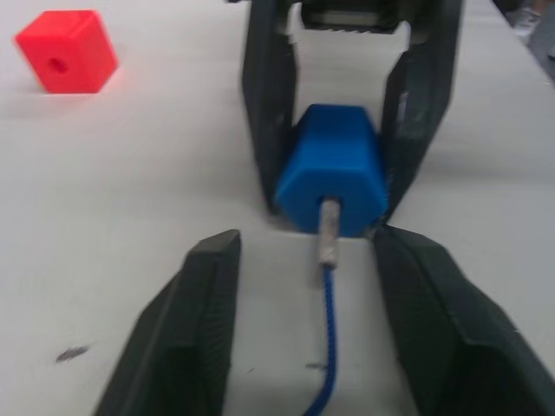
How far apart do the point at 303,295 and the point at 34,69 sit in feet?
0.541

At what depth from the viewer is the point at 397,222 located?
0.108 metres

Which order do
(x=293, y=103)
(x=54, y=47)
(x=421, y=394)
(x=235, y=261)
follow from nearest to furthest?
(x=421, y=394) < (x=235, y=261) < (x=293, y=103) < (x=54, y=47)

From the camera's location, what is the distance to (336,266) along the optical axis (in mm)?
100

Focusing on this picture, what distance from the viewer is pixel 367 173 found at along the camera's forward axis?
0.086 metres

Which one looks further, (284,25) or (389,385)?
(284,25)

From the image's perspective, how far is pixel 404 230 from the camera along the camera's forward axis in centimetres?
8.4

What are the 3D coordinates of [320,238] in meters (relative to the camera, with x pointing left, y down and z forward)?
(-0.012, 0.009, 0.092)

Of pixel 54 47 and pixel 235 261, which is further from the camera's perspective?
pixel 54 47

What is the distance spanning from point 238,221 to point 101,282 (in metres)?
0.045

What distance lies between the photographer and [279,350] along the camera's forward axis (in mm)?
86

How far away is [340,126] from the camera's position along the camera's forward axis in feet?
0.323

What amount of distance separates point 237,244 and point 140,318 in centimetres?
3.1

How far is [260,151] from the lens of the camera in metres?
0.096

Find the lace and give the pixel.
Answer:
[331, 347]

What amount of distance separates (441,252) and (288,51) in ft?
0.244

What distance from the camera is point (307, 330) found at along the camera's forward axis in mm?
89

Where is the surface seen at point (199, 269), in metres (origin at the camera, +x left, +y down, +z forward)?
(0.016, 0.013, 0.070)
